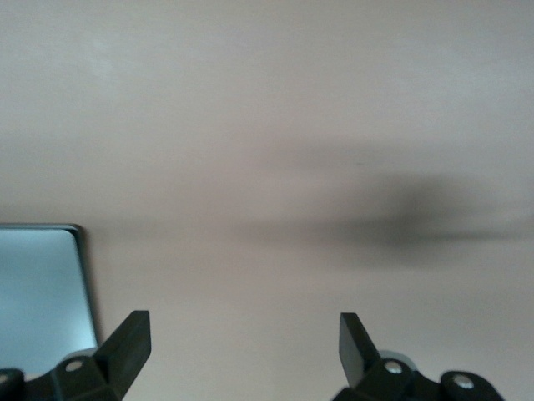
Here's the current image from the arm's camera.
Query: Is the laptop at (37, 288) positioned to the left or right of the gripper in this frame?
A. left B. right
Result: A
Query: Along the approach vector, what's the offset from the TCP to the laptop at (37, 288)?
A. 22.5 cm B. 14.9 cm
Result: A
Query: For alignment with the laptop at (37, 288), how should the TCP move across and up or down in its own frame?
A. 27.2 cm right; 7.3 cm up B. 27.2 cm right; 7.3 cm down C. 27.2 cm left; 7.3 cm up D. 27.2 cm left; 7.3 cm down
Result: D
